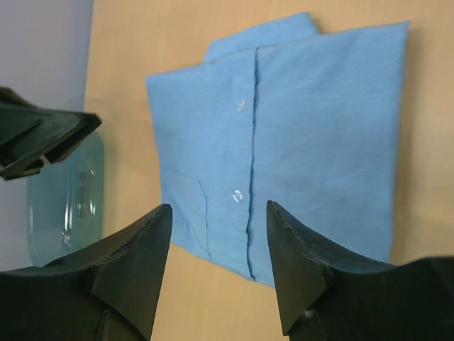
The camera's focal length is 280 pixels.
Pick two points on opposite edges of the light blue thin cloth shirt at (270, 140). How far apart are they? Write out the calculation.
Real size ≈ 24.4 cm
Edge pixels: (260, 281), (279, 20)
Size in the image = √((279 - 260)² + (281 - 20)²) = 262 px
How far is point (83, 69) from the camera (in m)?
0.674
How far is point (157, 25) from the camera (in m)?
0.434
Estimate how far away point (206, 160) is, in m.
0.296
